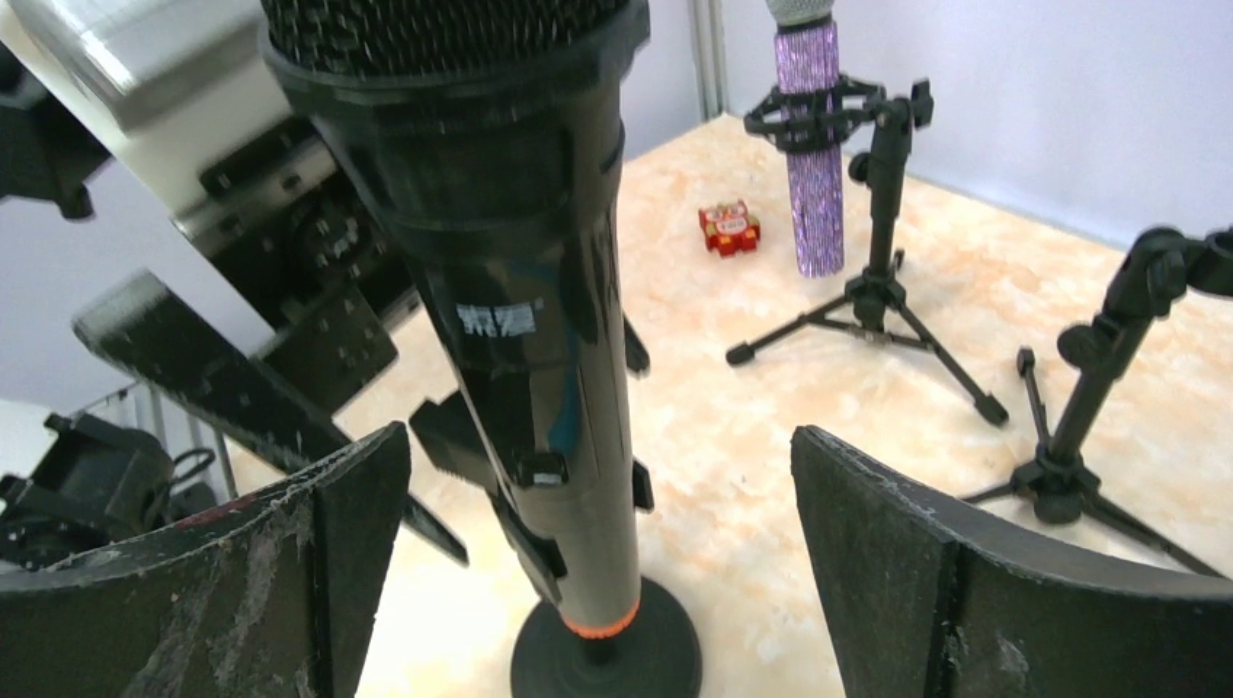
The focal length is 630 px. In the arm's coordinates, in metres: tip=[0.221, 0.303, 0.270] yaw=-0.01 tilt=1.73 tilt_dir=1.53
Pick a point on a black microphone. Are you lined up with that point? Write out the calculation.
Black microphone: at (455, 95)
Going straight down, the gripper lands at: (608, 471)
Offset right in the picture ≈ 0.001 m
Offset up in the picture ≈ -0.029 m (as if seen from straight overhead; perspective puts the point's pixel above the landing spot)
Picture right, in the arm's axes = (cos(yaw), sin(yaw)) = (cos(-0.01), sin(-0.01)) = (1.000, -0.010)
Picture up, in the arm's axes = (-sin(yaw), cos(yaw)) = (0.010, 1.000)
Move = offset right · picture right + offset up · picture up = 0.001 · (1.000, -0.010) + (-0.029) · (0.010, 1.000) = (0.001, -0.029) m
Target = tip + move = (0.221, 0.303) + (0.001, -0.029) = (0.222, 0.274) m
Length of the move = √(0.001² + (-0.029)²) = 0.029 m
Lined up (within 0.02 m)? 0.029 ≥ 0.02, so no
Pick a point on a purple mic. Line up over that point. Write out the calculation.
Purple mic: at (807, 39)
Going straight down, the gripper lands at: (608, 471)
Offset right in the picture ≈ 0.128 m
Offset up in the picture ≈ 0.341 m
Picture right, in the arm's axes = (cos(yaw), sin(yaw)) = (cos(-0.01), sin(-0.01)) = (1.000, -0.010)
Picture up, in the arm's axes = (-sin(yaw), cos(yaw)) = (0.010, 1.000)
Move = offset right · picture right + offset up · picture up = 0.128 · (1.000, -0.010) + 0.341 · (0.010, 1.000) = (0.131, 0.340) m
Target = tip + move = (0.221, 0.303) + (0.131, 0.340) = (0.352, 0.643) m
Length of the move = √(0.131² + 0.340²) = 0.364 m
Lined up already (within 0.02 m)? 0.364 ≥ 0.02, so no
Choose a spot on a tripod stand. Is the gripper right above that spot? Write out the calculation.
Tripod stand: at (1171, 262)
Going straight down, the gripper lands at: (608, 471)
Offset right in the picture ≈ 0.211 m
Offset up in the picture ≈ 0.103 m
Picture right, in the arm's axes = (cos(yaw), sin(yaw)) = (cos(-0.01), sin(-0.01)) = (1.000, -0.010)
Picture up, in the arm's axes = (-sin(yaw), cos(yaw)) = (0.010, 1.000)
Move = offset right · picture right + offset up · picture up = 0.211 · (1.000, -0.010) + 0.103 · (0.010, 1.000) = (0.212, 0.101) m
Target = tip + move = (0.221, 0.303) + (0.212, 0.101) = (0.433, 0.404) m
Length of the move = √(0.212² + 0.101²) = 0.235 m
Lined up (within 0.02 m)? 0.235 ≥ 0.02, so no
